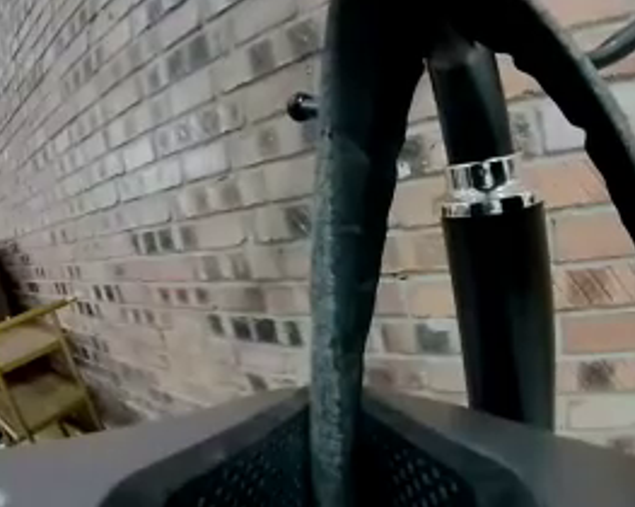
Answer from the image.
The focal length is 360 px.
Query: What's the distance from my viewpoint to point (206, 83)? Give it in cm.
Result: 52.9 centimetres.
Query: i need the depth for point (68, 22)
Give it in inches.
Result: 28.0 inches.
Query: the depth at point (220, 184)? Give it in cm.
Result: 57.6 centimetres.
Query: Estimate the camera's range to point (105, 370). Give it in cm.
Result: 114.0 centimetres.
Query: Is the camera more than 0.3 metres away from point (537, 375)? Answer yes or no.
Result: No.
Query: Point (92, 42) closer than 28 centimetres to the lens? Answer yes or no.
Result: No.
